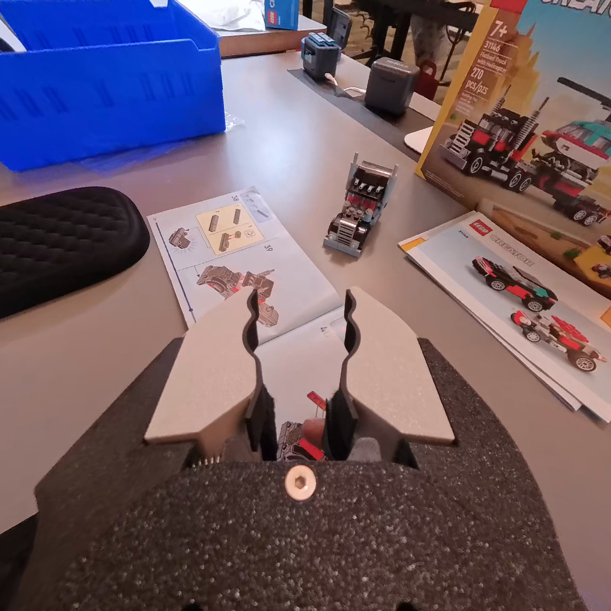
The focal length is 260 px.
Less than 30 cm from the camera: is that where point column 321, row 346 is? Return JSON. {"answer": true}
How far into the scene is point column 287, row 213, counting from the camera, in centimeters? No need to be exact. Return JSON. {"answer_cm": 30}
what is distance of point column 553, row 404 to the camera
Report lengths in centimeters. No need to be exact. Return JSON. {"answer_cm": 19}
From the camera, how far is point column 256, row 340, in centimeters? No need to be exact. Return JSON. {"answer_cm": 11}
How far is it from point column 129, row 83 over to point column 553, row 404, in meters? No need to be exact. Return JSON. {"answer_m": 0.51}
